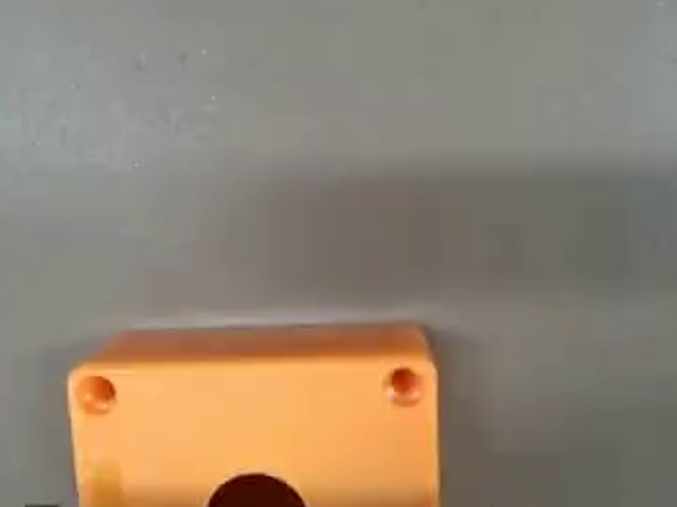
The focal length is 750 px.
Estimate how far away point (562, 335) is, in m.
0.18
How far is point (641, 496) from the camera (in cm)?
18.9
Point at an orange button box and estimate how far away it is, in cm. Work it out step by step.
Location: (256, 490)
Endpoints: (81, 501), (436, 495)
Size in pixels = √((436 − 81)² + (501 − 495)²) = 355 px
True size ≈ 7.5 cm
Depth = focal length × true size ÷ size in pixels = 750 × 7.5 ÷ 355 = 15.8 cm
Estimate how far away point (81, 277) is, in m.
0.18
